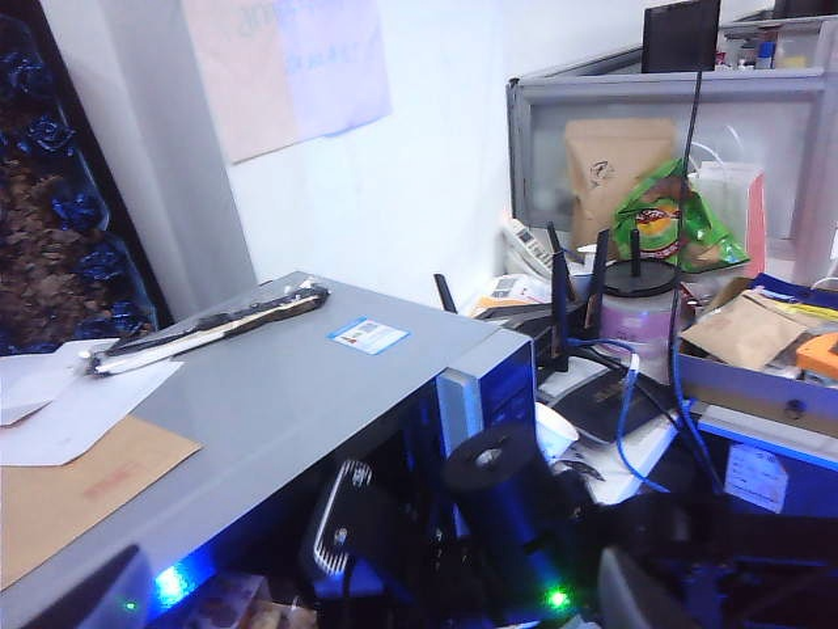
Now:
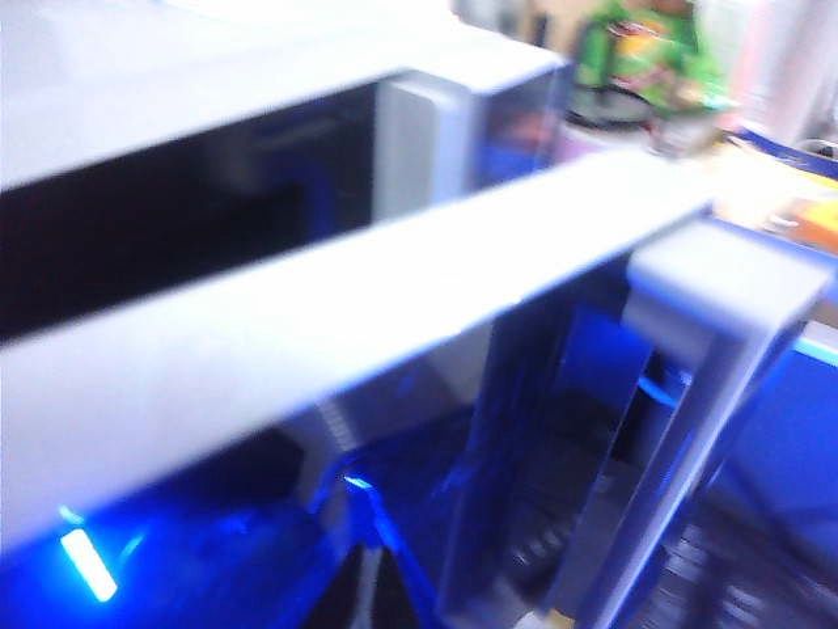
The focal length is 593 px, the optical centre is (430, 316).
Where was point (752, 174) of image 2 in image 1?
[759, 322]
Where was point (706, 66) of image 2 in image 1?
[719, 234]
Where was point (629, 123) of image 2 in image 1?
[661, 288]
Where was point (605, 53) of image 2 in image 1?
[637, 235]
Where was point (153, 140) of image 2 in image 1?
[350, 434]
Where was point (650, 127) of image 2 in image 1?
[682, 287]
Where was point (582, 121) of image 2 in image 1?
[617, 293]
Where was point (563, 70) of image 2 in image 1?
[528, 345]
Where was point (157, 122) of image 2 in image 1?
[350, 424]
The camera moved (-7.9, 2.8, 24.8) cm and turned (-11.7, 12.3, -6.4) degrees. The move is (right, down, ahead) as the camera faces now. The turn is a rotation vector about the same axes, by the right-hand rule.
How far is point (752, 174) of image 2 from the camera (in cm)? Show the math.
In image 1: (759, 322)
Lens distortion: small
Without the rotation = (759, 322) rotated by (11.7, -12.3, 6.4) degrees = (615, 232)
Shift in x = 615 - 752 = -137 px
Pixels from centre = 615 - 430 = 185 px
Depth = (focal length * move right - pixels from centre * move ahead) / shift = (593 * (-7.9) - 185 * 24.8) / (-137) = (-4684.7 - 4588) / (-137) = -9272.7 / (-137) = 67.7 cm
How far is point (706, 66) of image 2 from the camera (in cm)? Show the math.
In image 1: (719, 234)
Lens distortion: small
Without the rotation = (719, 234) rotated by (11.7, -12.3, 6.4) degrees = (596, 142)
Shift in x = 596 - 706 = -110 px
Pixels from centre = 596 - 430 = 166 px
Depth = (focal length * move right - pixels from centre * move ahead) / shift = (593 * (-7.9) - 166 * 24.8) / (-110) = (-4684.7 - 4116.8) / (-110) = -8801.5 / (-110) = 80.0 cm
